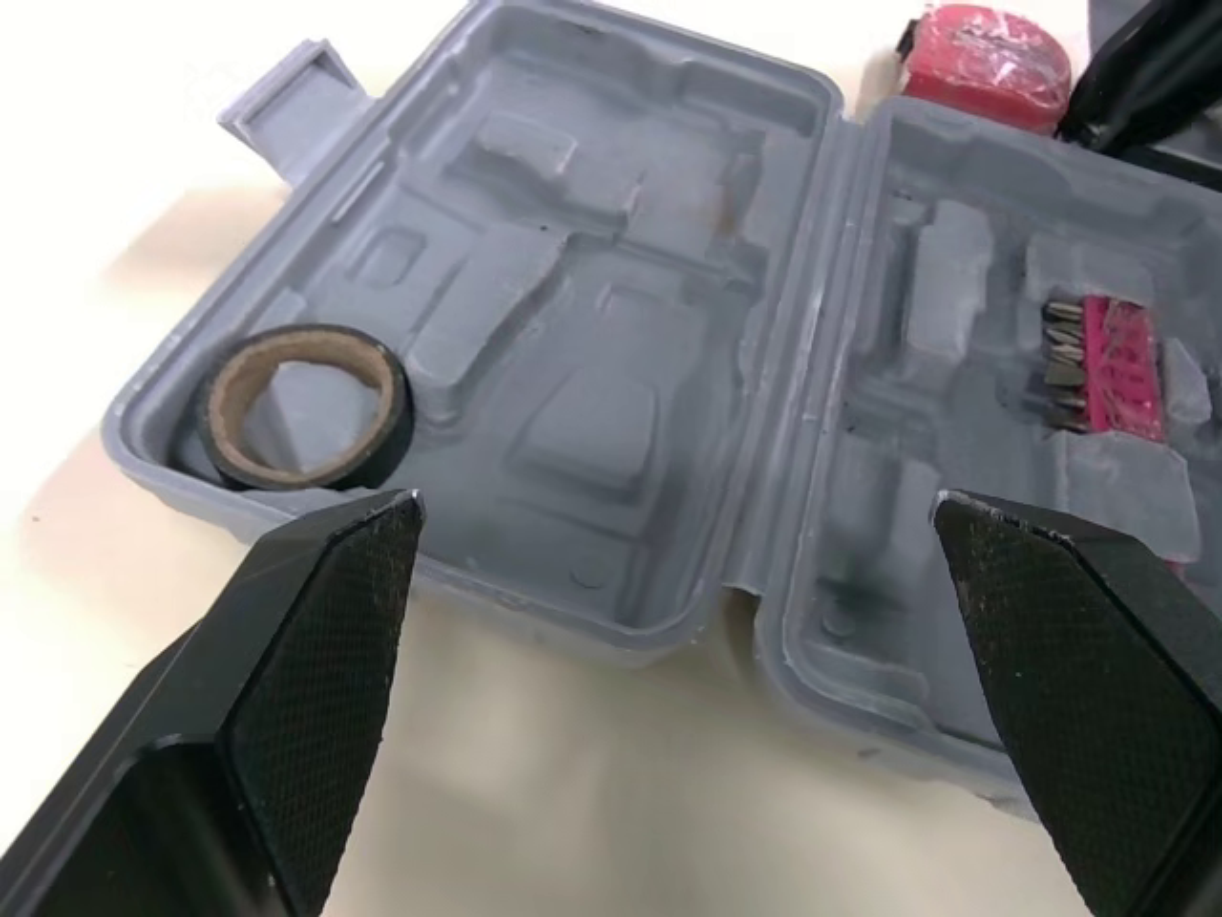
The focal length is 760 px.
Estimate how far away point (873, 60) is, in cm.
28.2
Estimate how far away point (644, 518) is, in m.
0.155
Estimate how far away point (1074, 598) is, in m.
0.073
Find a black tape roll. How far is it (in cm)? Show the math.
Location: (243, 371)
Opposite edges: (198, 409), (410, 403)
Size in the image = √((410 - 198)² + (409 - 403)²) = 212 px
True size ≈ 4.2 cm
Depth = focal length · true size / size in the image = 760 · 4.2 / 212 = 15.1 cm
